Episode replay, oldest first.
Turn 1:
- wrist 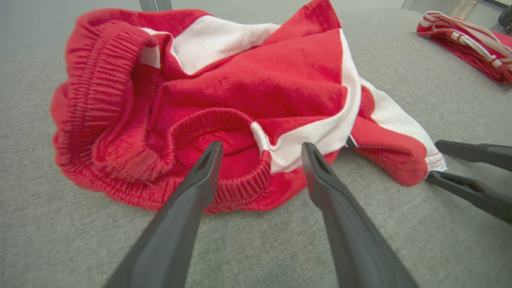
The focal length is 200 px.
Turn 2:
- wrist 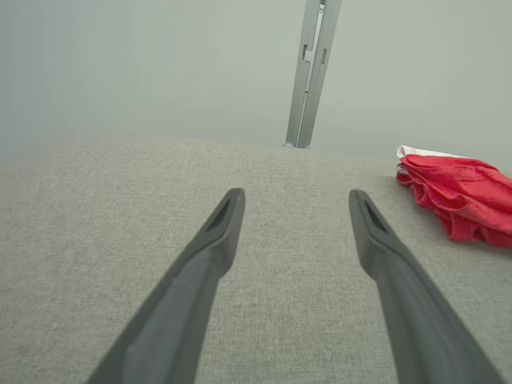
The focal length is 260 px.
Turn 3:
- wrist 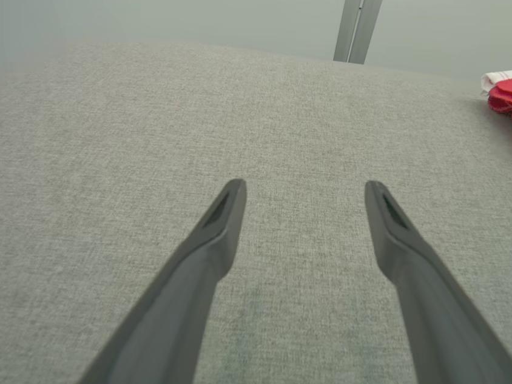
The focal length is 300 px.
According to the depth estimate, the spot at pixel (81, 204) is 18.5 cm from the camera.
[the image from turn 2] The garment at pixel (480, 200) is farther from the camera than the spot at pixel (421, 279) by 18.6 cm.
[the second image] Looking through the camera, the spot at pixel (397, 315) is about 6.2 cm away.
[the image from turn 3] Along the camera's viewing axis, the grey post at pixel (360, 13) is 56.5 cm out.
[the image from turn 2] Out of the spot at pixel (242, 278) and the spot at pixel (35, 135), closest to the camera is the spot at pixel (242, 278).
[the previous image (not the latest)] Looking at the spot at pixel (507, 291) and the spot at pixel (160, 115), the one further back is the spot at pixel (160, 115).
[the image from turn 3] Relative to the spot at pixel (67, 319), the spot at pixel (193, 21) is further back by 48.9 cm.
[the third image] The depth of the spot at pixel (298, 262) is 15.9 cm.
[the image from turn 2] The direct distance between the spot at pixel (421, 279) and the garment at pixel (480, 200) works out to 27.3 cm.
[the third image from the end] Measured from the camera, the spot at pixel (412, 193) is 13.3 cm away.
